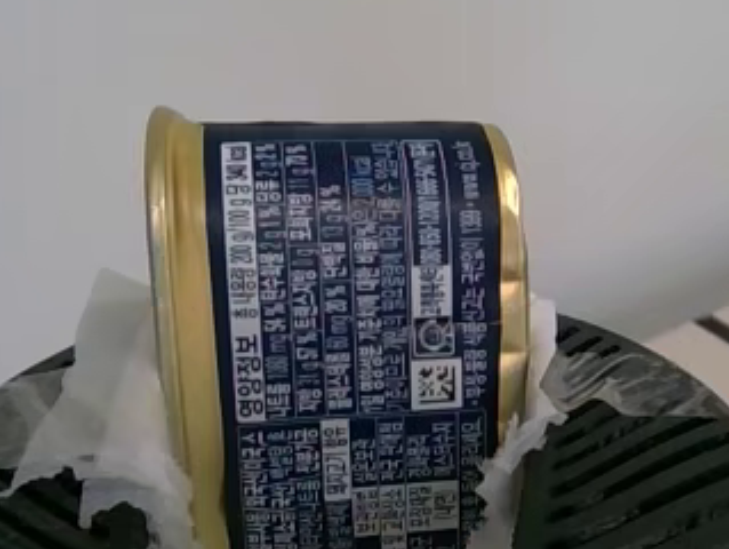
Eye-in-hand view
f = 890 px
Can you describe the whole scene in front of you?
A gold-coloured metal can with a dark navy label covered in white Korean text is lying sideways in the middle of the view. Torn, whitish, translucent material sticks out on both sides of it, in front of dark, ridged pieces. Behind it is a plain pale grey surface.
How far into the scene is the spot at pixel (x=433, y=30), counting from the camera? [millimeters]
402 mm
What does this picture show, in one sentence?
It shows a close view of a gold can with a navy label printed in Korean, with ragged whitish material and dark ridged parts on either side.
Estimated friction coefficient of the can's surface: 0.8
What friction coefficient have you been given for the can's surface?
It is 0.8.
